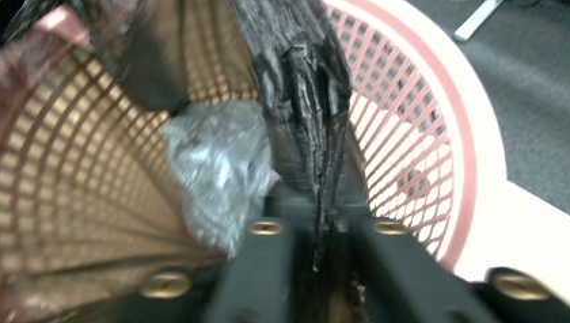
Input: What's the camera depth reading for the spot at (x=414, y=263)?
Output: about 6 cm
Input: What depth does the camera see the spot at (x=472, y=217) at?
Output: about 14 cm
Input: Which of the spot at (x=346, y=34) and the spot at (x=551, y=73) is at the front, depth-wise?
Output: the spot at (x=346, y=34)
